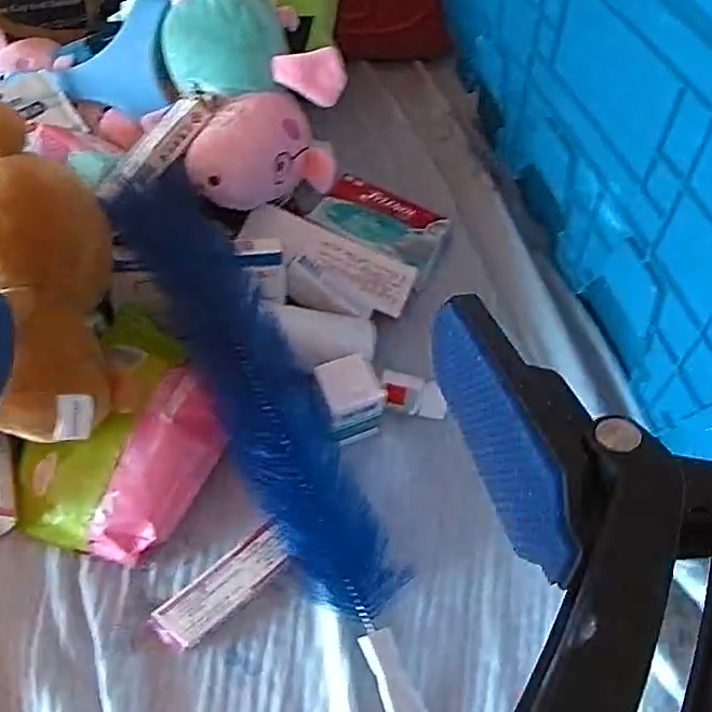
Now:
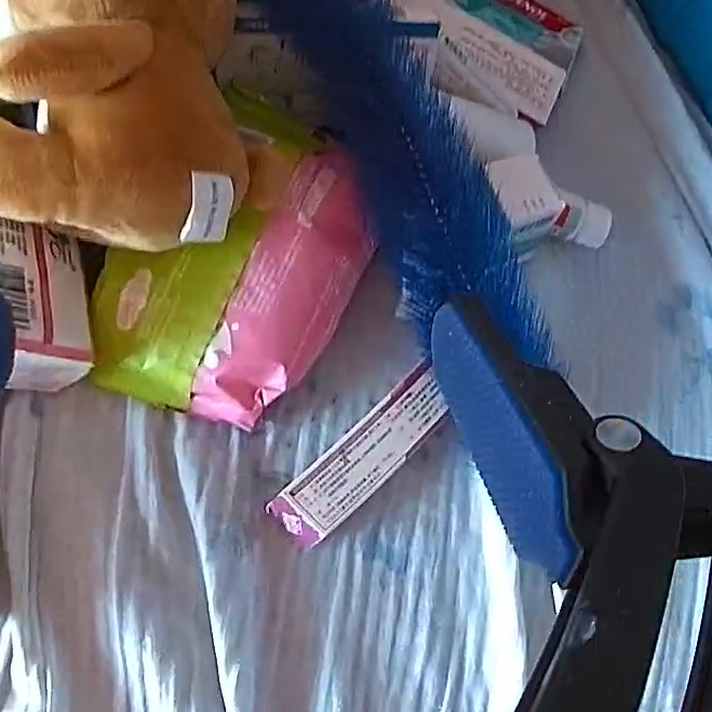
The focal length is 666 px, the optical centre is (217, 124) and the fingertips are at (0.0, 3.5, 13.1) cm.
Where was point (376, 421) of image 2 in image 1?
[229, 563]
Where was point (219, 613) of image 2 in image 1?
[109, 698]
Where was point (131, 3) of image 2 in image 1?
[18, 276]
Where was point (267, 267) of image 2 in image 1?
[138, 452]
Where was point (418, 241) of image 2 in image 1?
[253, 432]
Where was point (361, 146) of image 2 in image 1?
[215, 362]
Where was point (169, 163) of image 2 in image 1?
[42, 391]
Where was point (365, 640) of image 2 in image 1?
out of view
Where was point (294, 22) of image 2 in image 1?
[155, 269]
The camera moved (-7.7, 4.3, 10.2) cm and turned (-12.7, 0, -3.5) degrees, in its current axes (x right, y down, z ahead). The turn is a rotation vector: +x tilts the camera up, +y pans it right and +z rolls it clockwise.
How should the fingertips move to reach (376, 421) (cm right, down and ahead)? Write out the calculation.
In image 1: (229, 563)
Lens distortion: too large to triangulate
Estimated depth ~ 26.5 cm
Right of the camera ~ 7.0 cm
Down from the camera ~ 13.0 cm
From the fingertips = (right, down, depth) - fingertips = (7.0, 13.0, 26.5) - (0.0, 3.5, 13.1) = (7.0, 9.5, 13.4) cm
If I closed now, would that point be between the fingertips? no
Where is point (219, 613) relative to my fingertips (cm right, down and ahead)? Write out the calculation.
In image 1: (109, 698)
Lens distortion: too large to triangulate
Estimated depth ~ 22.3 cm
Right of the camera ~ 0.1 cm
Down from the camera ~ 20.4 cm
From the fingertips = (right, down, depth) - fingertips = (0.1, 20.4, 22.3) - (0.0, 3.5, 13.1) = (0.1, 16.9, 9.2) cm
If I closed now, would that point be between the fingertips? no
